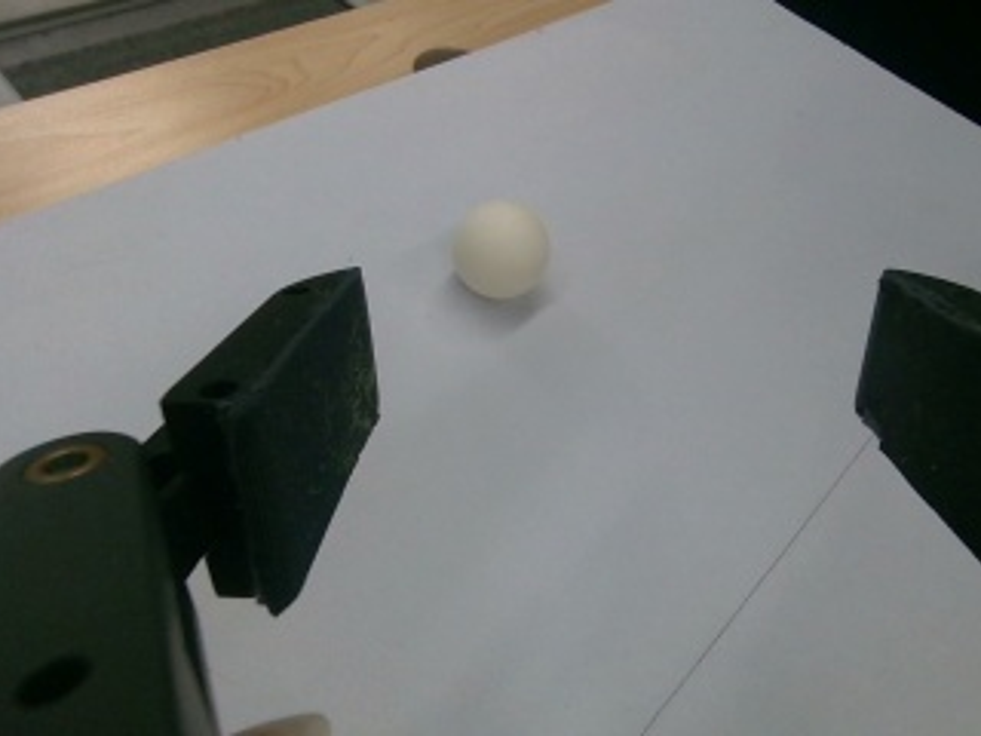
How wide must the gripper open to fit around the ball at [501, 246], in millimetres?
Around 39 millimetres

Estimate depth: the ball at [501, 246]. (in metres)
Around 0.259 metres

